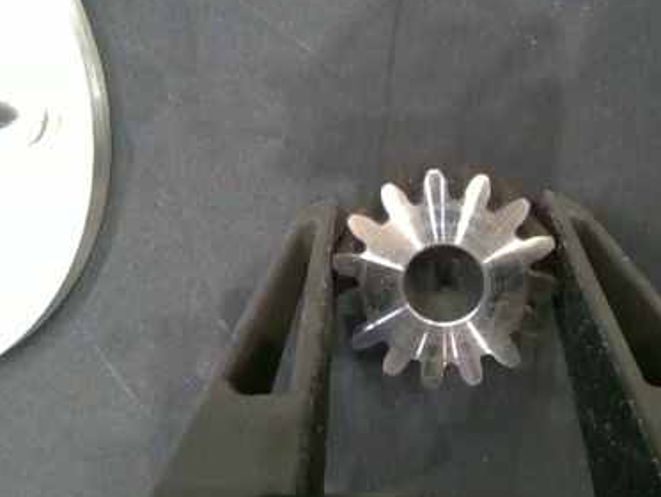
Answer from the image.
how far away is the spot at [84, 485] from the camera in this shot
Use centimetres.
It's 16.0 centimetres away.

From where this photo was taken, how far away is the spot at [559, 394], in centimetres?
I'd say 12.9 centimetres.

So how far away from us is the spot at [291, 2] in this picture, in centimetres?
Maybe 11.8 centimetres.

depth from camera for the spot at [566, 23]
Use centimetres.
10.9 centimetres from the camera.

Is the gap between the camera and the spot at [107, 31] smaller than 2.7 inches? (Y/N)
N

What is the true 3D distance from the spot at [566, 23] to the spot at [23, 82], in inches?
Approximately 4.5 inches.

